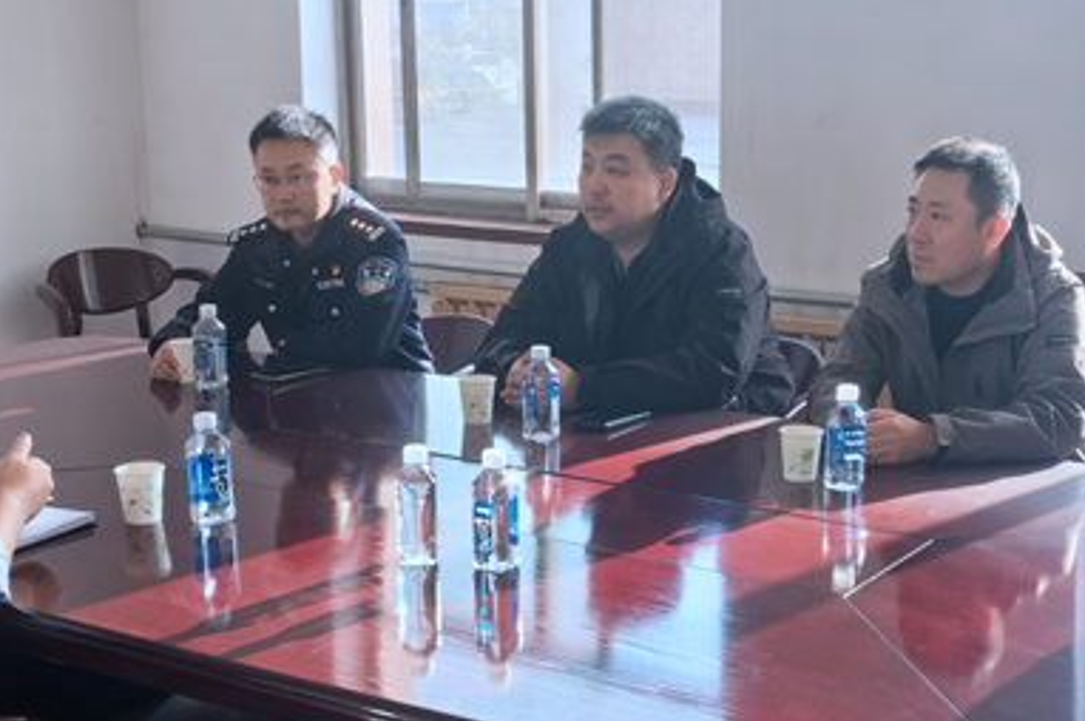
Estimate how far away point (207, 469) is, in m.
2.565
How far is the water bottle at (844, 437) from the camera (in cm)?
282.2
